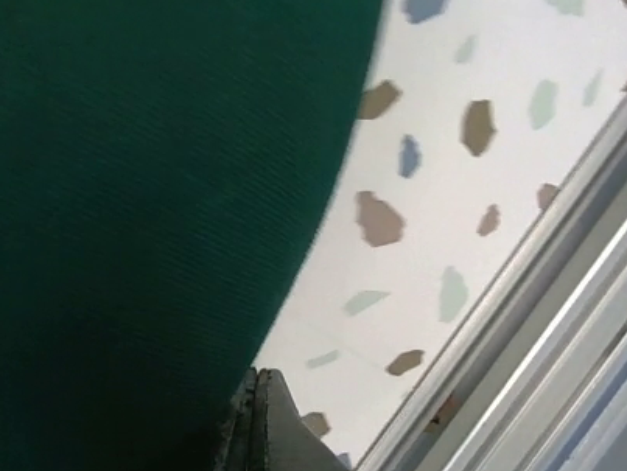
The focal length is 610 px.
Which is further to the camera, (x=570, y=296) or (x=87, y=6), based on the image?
(x=570, y=296)

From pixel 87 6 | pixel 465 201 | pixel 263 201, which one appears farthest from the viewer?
pixel 465 201

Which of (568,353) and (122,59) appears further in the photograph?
(568,353)

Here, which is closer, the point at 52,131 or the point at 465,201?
the point at 52,131

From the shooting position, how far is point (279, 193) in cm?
13.8

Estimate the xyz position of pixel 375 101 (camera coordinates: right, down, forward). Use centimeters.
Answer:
(1.6, -3.4, 15.6)

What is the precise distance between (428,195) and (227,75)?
7.4 centimetres

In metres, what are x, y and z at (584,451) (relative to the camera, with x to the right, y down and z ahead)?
(0.119, 0.095, 0.263)

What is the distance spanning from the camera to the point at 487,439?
0.230 m

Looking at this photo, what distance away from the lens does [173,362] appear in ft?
0.437

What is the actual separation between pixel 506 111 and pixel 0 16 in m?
0.132

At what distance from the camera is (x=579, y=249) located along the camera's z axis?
0.222 metres

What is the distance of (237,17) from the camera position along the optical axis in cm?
12.3

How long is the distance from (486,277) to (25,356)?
0.140 m

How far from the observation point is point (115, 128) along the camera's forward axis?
119 millimetres

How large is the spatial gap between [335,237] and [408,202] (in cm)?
2.4

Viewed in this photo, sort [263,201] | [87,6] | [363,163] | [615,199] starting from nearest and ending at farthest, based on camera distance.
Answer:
[87,6]
[263,201]
[363,163]
[615,199]

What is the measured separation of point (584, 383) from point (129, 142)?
8.27 inches

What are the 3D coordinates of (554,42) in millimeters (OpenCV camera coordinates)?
(69, -55, 179)

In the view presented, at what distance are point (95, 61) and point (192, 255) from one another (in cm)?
4.3

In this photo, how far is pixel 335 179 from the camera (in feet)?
0.501

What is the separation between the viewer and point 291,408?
11.1 cm

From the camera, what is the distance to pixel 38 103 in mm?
112
